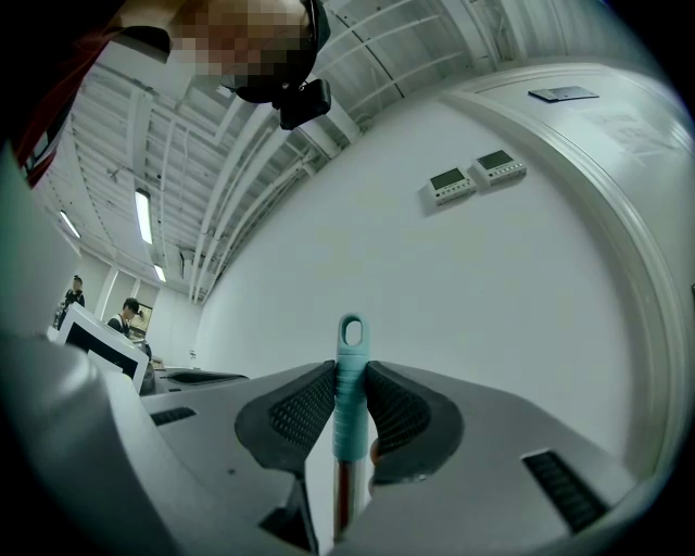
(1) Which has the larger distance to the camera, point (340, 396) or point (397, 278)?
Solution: Point (397, 278)
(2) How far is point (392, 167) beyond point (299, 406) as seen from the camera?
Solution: 15.8 inches
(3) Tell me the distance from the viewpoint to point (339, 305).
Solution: 14.2 inches
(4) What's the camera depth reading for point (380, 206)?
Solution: 16.4 inches
